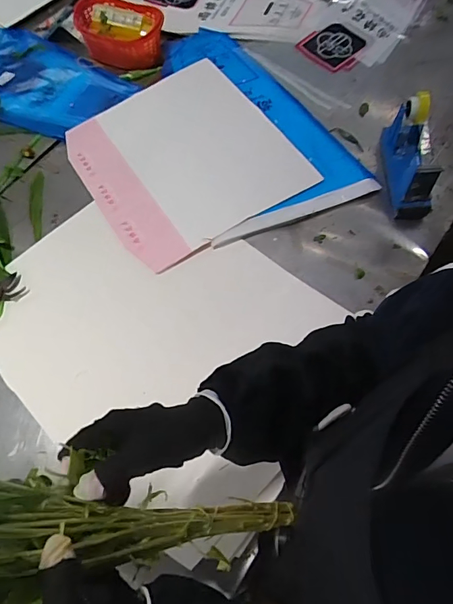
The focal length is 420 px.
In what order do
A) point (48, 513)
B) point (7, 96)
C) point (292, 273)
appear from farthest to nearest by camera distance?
1. point (7, 96)
2. point (292, 273)
3. point (48, 513)

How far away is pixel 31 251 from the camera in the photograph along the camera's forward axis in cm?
79.7

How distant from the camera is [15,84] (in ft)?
3.470

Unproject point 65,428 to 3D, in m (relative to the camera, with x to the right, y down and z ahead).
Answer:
(-0.250, 0.196, 0.660)

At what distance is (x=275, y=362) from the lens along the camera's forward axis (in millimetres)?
415

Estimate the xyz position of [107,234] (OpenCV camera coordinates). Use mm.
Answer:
(-227, -130, 817)

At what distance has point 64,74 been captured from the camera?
105.5cm

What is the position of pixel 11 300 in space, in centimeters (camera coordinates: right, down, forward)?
(-38.6, -0.3, 77.1)

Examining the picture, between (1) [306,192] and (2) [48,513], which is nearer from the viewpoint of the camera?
(2) [48,513]

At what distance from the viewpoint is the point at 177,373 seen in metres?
0.730

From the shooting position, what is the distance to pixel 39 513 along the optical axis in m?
0.291

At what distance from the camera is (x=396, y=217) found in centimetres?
83.0

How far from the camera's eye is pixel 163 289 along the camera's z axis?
0.767 meters

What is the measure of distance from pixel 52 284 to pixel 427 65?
3.353 feet

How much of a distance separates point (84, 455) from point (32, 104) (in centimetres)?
97.3

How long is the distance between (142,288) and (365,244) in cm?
43.2

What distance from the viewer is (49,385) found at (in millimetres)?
707

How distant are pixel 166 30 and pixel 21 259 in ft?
2.526

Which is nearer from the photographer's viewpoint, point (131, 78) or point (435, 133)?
point (435, 133)

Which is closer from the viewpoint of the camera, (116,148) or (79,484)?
(79,484)

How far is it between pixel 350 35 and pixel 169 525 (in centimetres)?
119.2

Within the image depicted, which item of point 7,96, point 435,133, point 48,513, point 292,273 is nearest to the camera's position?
point 48,513

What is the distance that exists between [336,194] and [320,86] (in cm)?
34.2
